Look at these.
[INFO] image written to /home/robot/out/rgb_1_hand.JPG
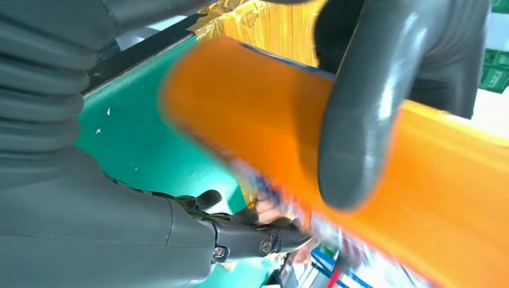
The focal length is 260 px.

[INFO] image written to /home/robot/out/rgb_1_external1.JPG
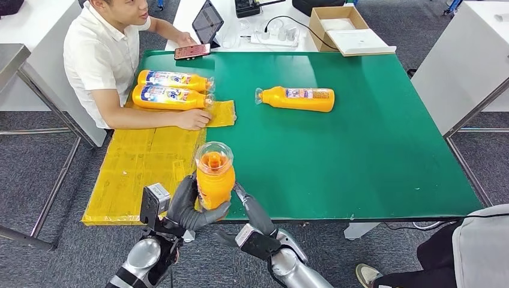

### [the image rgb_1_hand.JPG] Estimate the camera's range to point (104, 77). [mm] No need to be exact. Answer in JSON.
{"result_mm": 195}

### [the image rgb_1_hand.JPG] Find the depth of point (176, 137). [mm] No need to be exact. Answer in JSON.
{"result_mm": 270}

